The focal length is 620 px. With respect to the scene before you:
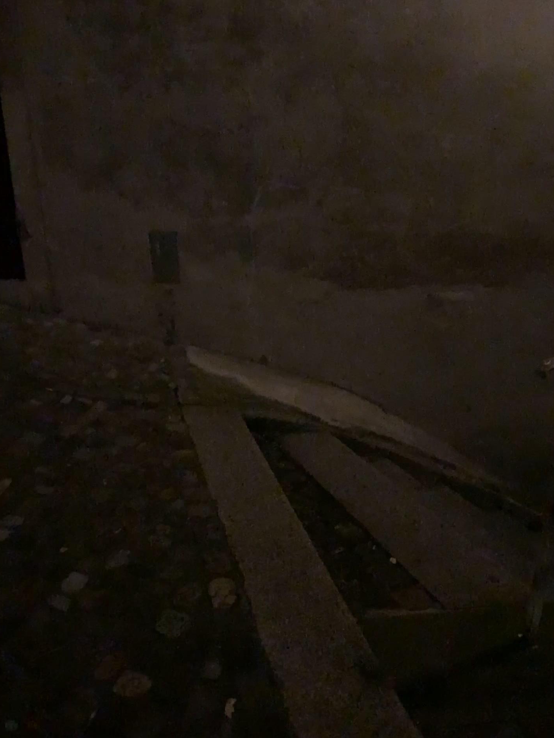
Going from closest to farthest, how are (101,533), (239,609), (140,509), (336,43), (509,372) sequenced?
(239,609)
(101,533)
(140,509)
(336,43)
(509,372)

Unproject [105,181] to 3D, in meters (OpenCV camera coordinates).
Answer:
(-0.96, -1.05, 3.48)

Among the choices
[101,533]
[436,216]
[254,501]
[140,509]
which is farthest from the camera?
[436,216]

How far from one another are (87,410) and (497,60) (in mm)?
2567

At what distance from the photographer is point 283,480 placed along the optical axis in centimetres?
274

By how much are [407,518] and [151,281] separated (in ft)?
6.73

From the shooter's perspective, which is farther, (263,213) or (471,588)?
(263,213)

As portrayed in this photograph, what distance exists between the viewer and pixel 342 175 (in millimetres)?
3296

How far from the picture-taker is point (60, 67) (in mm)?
3291

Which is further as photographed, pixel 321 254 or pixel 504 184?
pixel 321 254

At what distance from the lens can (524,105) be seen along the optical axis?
304 centimetres

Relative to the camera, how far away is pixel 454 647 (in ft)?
5.96

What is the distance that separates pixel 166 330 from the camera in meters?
3.76

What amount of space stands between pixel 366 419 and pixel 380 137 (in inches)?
60.3

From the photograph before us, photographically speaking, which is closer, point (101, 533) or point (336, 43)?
point (101, 533)

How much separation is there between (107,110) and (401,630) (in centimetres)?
292

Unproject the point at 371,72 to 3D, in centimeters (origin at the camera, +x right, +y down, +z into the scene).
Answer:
(47, -148, 309)

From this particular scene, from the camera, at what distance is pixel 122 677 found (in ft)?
4.96

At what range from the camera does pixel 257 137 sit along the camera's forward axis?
329 cm

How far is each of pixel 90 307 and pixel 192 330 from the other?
63cm

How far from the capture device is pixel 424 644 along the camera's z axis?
1.82 meters

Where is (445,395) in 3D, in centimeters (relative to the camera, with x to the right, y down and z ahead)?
(99, 16, 368)

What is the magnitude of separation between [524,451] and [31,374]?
110 inches
